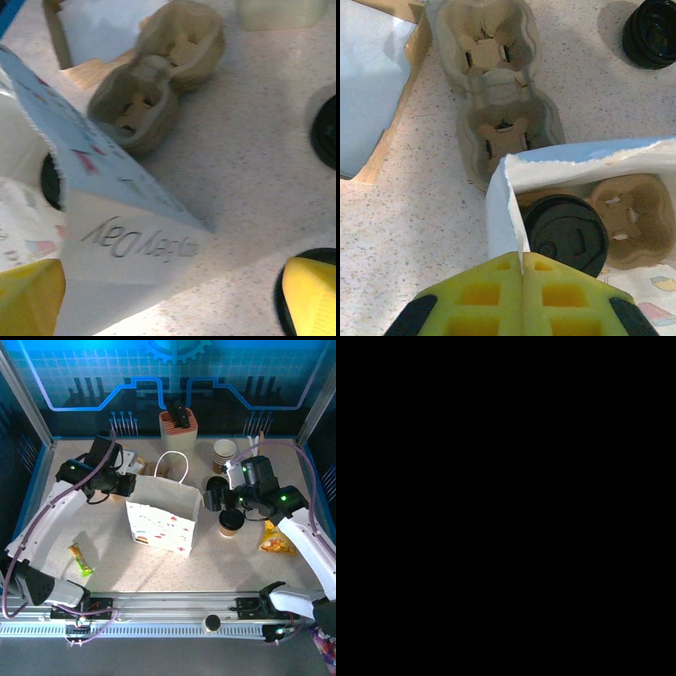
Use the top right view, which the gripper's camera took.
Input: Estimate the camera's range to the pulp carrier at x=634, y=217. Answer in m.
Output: 0.321 meters.
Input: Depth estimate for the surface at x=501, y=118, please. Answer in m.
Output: 0.299 meters.
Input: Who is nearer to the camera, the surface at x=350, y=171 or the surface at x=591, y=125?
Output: The surface at x=350, y=171.
